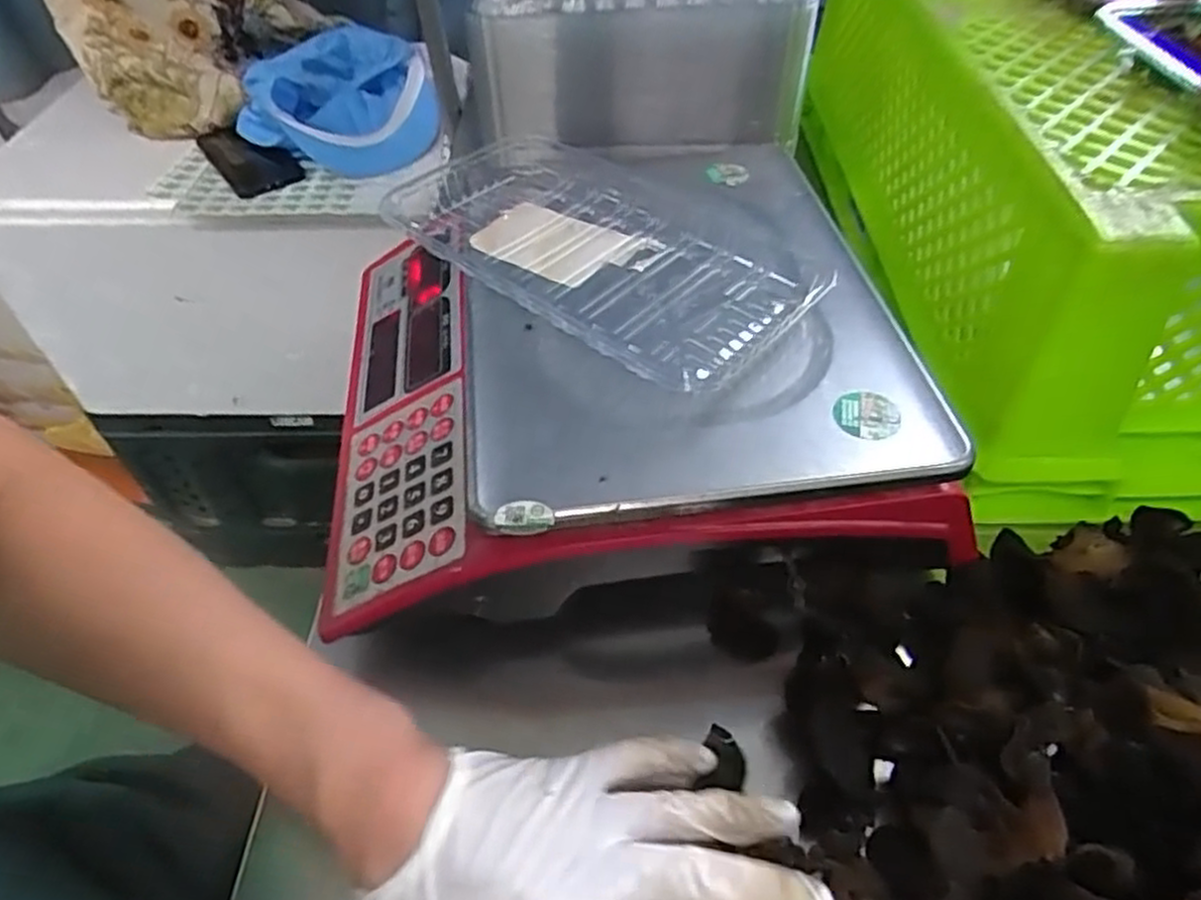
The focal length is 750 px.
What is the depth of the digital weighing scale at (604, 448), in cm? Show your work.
Opposite edges: (330, 530), (971, 444)
Actual span ≈ 37.2 cm
Span in the image = sqrt((971 - 330)^2 + (530 - 444)^2) = 647 px
Distance = focal length * actual span / span in the image = 750 * 37.2 / 647 = 43.1 cm
